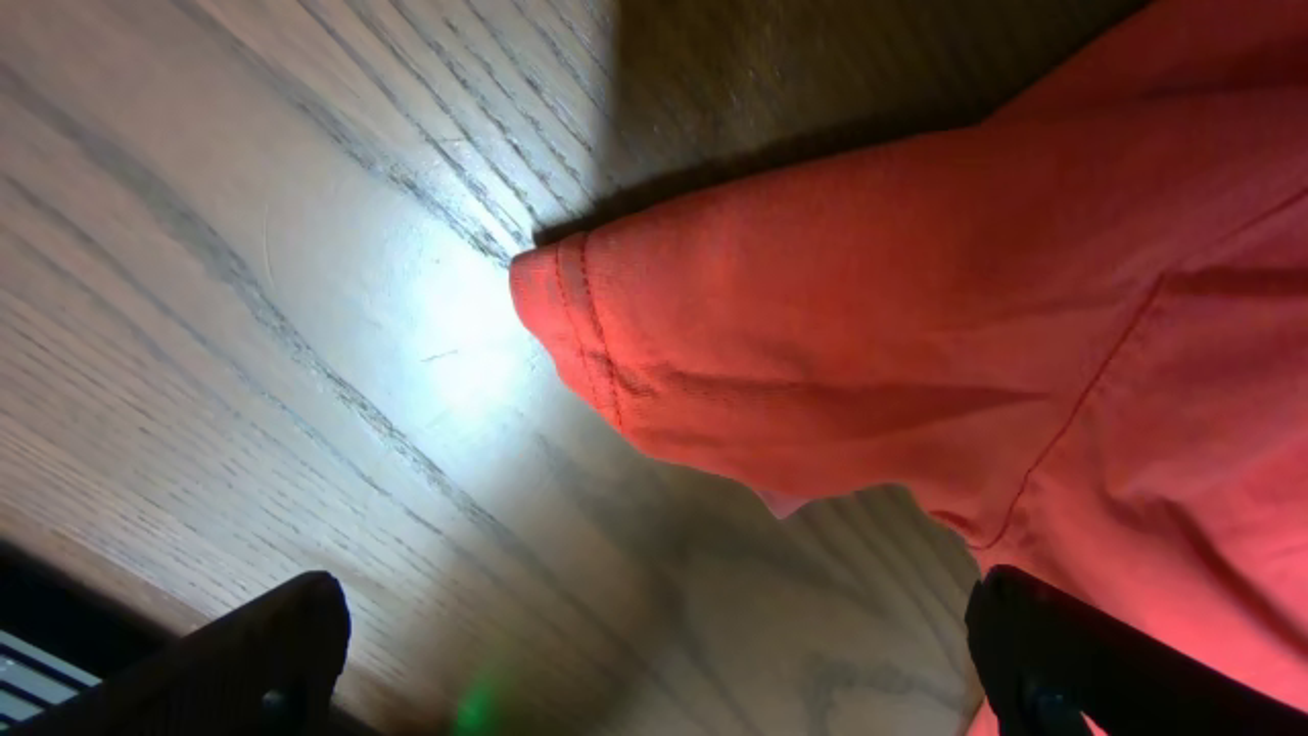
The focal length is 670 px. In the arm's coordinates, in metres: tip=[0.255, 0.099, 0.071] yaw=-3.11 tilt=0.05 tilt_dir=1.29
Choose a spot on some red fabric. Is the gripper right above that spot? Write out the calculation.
Red fabric: pixel (977, 313)
Going straight down, the gripper lands at: (660, 345)
Gap right in the picture: about 0.076 m
Gap up in the picture: about 0.011 m
Picture right, in the arm's axes = (cos(yaw), sin(yaw)) = (cos(-3.11), sin(-3.11)) = (-1.000, -0.032)
Picture up, in the arm's axes = (-sin(yaw), cos(yaw)) = (0.032, -1.000)
Move = gap right * picture right + gap up * picture up = 0.076 * (-1.000, -0.032) + 0.011 * (0.032, -1.000) = (-0.076, -0.013) m
Goal = tip + move = (0.255, 0.099) + (-0.076, -0.013) = (0.179, 0.086) m
Length of the move = sqrt((-0.076)^2 + (-0.013)^2) = 0.077 m
Lined up (within 0.02 m)? 0.077 >= 0.02, so no
